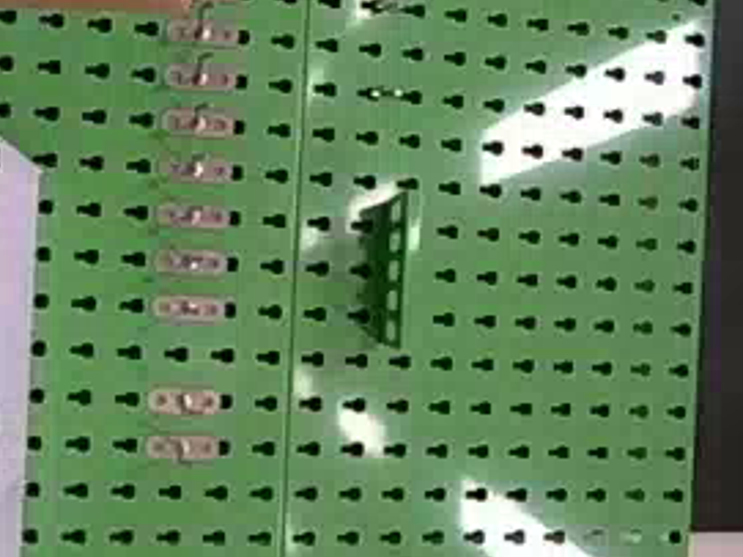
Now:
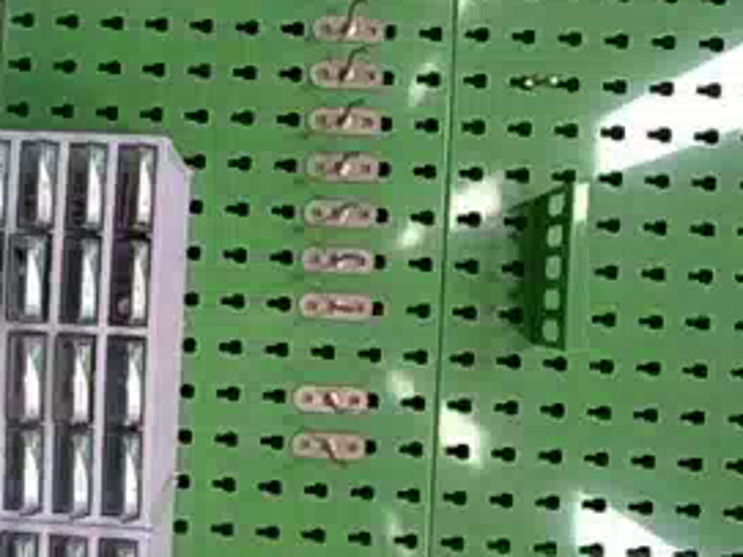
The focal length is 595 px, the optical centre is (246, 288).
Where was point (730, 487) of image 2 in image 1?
[552, 471]
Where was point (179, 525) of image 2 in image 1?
[28, 535]
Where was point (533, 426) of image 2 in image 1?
[381, 422]
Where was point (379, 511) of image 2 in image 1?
[233, 511]
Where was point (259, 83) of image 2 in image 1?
[111, 82]
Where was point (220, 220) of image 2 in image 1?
[71, 221]
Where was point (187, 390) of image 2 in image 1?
[37, 395]
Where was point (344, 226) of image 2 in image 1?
[196, 228]
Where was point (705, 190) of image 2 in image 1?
[533, 201]
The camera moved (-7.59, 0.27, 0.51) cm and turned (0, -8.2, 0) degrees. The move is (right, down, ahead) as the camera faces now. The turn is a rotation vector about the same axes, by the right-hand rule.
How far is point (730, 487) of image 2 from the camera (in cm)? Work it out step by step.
In image 1: (552, 471)
Lens distortion: too large to triangulate
Depth by eye ≈ 71.5 cm
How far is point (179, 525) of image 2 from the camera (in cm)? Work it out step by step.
In image 1: (28, 535)
Lens distortion: small
With the camera's turn undone = (28, 535) rotated by (0, 8.2, 0) degrees = (120, 525)
Parallax in x = 120 - 179 = -59 px
Pixels from centre = 120 - 246 = -126 px
Depth = (focal length × move right - pixels from centre × move ahead) / parallax = (595 × (-7.59) - (-126) × 0.51) / (-59) = (-4516.05 - (-64.26)) / (-59) = -4451.79 / (-59) = 75.5 cm
